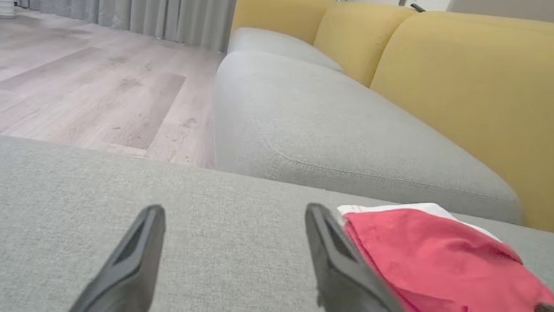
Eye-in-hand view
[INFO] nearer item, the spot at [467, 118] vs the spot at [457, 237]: The spot at [457, 237].
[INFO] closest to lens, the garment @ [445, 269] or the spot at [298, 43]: The garment @ [445, 269].
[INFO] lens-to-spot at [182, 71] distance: 2.4 m.
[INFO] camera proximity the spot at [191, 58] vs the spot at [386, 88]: The spot at [386, 88].
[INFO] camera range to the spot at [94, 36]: 2.7 m.
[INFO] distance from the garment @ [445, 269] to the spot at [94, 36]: 3.1 m.
